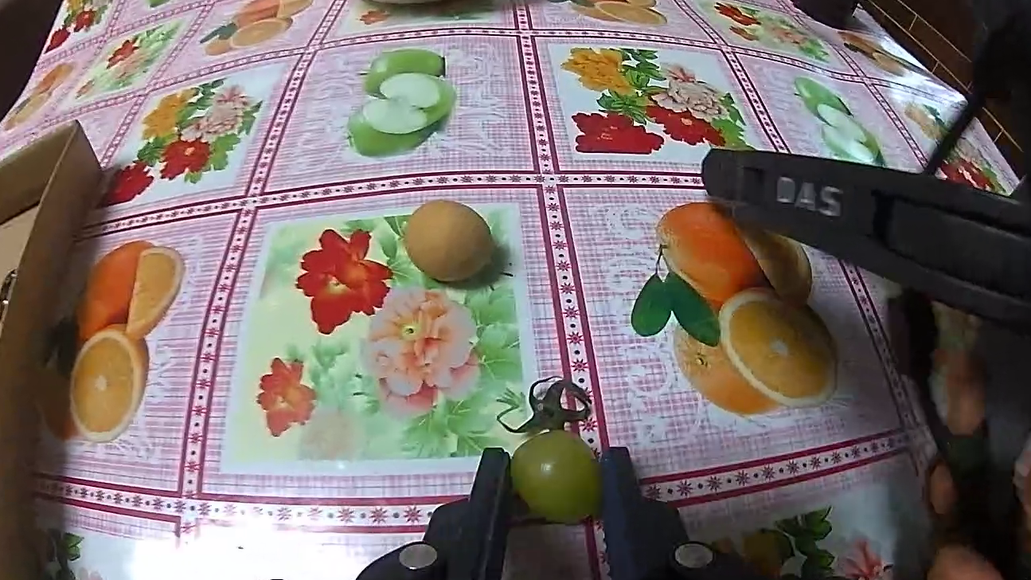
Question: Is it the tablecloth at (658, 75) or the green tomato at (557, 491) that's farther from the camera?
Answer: tablecloth

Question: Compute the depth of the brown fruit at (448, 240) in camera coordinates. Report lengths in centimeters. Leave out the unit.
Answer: 14.2

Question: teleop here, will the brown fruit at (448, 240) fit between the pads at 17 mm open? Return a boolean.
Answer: False

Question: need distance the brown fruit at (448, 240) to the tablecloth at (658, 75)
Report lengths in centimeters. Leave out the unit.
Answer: 16.7

